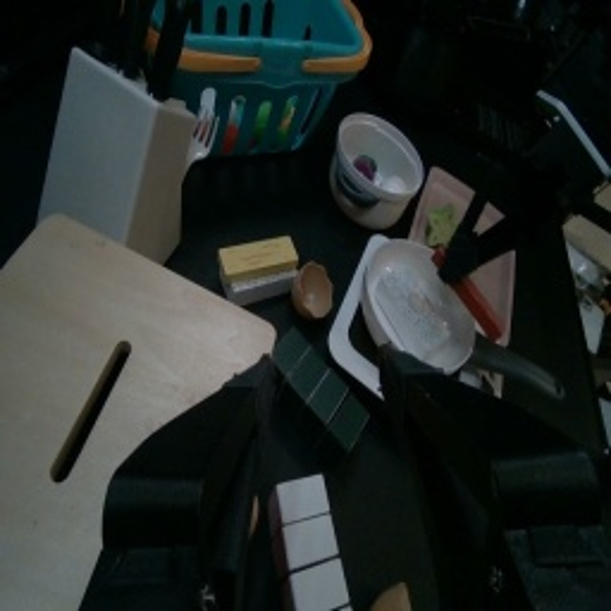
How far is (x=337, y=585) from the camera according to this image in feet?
0.802

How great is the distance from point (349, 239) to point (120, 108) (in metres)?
0.270

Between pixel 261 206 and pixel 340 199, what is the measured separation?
9.8cm

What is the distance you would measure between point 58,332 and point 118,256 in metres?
0.047

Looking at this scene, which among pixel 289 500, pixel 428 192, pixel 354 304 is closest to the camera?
pixel 289 500

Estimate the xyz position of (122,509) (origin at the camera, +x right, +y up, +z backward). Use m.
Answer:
(-0.035, -0.028, -0.070)

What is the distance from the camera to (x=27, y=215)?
1.085ft

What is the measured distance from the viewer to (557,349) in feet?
1.614

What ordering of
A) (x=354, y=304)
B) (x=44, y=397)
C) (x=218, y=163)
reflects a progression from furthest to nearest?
(x=218, y=163), (x=354, y=304), (x=44, y=397)

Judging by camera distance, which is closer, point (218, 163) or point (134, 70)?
point (134, 70)

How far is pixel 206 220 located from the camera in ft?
1.298

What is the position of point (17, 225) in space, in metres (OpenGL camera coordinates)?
(-0.252, 0.055, -0.324)

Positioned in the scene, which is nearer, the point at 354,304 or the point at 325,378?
the point at 325,378

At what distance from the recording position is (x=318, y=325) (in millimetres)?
375

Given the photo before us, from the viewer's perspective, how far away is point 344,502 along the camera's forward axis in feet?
0.998

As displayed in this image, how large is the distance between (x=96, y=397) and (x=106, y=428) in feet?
0.054

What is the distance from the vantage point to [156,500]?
7.1cm

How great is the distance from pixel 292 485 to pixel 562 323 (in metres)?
0.456

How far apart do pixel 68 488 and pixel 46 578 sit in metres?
0.026

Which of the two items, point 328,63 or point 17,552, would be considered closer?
point 17,552

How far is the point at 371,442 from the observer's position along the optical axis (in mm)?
336

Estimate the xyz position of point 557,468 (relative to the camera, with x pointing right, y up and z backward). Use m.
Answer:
(0.048, -0.023, -0.071)

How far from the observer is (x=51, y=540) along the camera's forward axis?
6.05 inches
